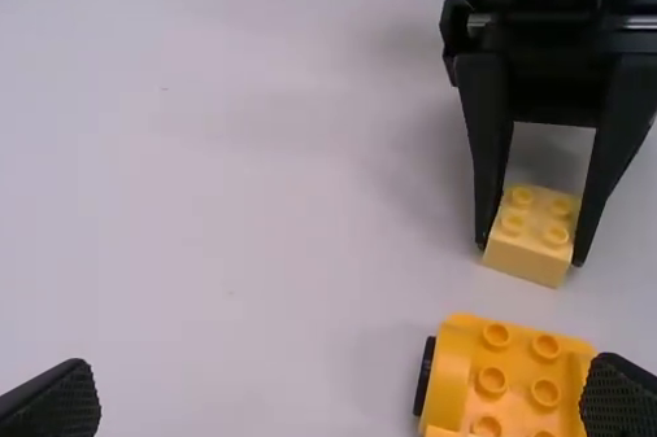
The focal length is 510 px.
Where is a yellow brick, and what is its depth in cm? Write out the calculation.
Position in the image: (533, 228)
Opposite edges: (522, 277), (547, 190)
Size in pixels = √((547 - 522)² + (277 - 190)²) = 91 px
Physical size ≈ 3.9 cm
Distance = focal length × physical size / size in pixels = 510 × 3.9 / 91 = 21.9 cm
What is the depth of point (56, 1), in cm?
40.0
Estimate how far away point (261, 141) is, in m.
0.277
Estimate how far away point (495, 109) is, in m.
0.203
